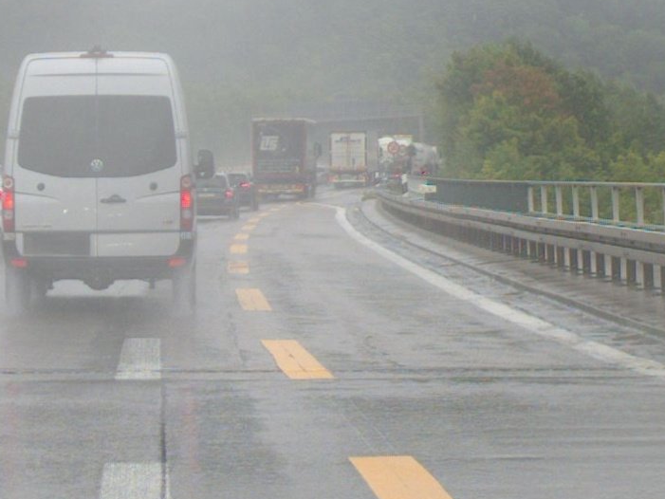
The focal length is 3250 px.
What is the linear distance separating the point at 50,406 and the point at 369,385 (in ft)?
34.3

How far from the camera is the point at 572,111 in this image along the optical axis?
21.9m

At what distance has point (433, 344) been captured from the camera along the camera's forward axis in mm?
22052

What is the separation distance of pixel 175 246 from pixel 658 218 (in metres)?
10.8

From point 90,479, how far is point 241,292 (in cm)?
236

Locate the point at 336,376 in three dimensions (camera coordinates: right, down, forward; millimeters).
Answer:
(26, 833, 21515)

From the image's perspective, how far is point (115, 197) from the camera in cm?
3199

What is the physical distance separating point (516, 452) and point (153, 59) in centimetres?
1108

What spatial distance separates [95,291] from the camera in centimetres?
3216

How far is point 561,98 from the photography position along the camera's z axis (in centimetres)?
2197

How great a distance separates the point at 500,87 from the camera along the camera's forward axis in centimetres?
2207

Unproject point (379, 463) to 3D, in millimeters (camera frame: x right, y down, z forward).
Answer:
(217, 983, 15117)

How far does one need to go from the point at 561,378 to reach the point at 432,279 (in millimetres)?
1089

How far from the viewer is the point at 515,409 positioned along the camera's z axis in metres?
21.9

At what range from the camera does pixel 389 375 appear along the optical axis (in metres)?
22.0

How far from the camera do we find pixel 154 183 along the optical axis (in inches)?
1260

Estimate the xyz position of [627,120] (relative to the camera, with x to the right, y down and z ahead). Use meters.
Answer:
(1.98, -0.86, 21.96)

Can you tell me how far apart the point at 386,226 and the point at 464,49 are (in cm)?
131
